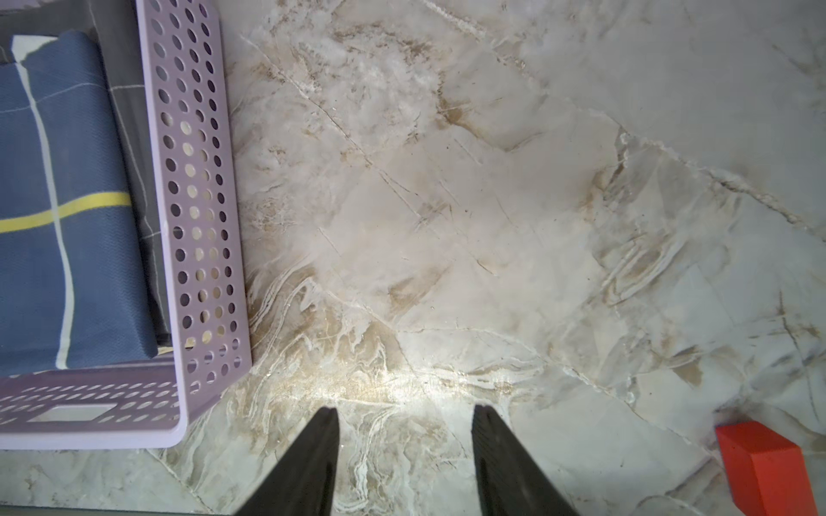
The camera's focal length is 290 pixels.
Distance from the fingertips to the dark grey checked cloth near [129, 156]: 26 cm.
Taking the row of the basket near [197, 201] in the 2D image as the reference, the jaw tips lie below it.
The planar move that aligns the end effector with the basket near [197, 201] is 16 cm to the left and 3 cm up.
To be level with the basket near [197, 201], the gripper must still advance 15 cm.
